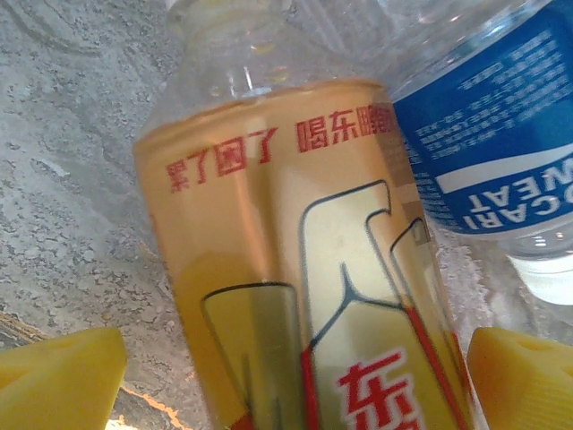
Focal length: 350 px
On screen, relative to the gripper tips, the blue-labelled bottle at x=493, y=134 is higher.
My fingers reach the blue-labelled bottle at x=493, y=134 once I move 47 millimetres right, 53 millimetres up and 15 millimetres forward.
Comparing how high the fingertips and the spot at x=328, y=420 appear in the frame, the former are higher.
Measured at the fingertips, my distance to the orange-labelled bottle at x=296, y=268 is 39 millimetres.
